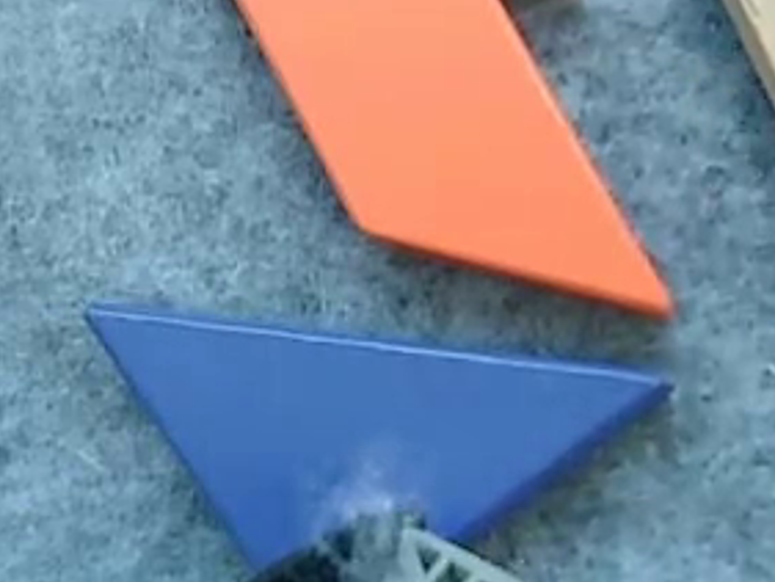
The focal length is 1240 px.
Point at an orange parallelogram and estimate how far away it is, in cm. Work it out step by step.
Position in the image: (431, 117)
Edges: (321, 154), (519, 39)
Apparent size = √((519 − 321)² + (154 − 39)²) = 229 px
True size ≈ 2.5 cm
Distance = focal length × true size / apparent size = 1240 × 2.5 / 229 = 13.5 cm
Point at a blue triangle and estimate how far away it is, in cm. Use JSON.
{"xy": [304, 431], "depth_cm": 13.4}
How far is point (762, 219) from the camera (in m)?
0.14
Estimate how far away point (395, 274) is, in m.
0.14
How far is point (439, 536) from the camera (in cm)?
13.0
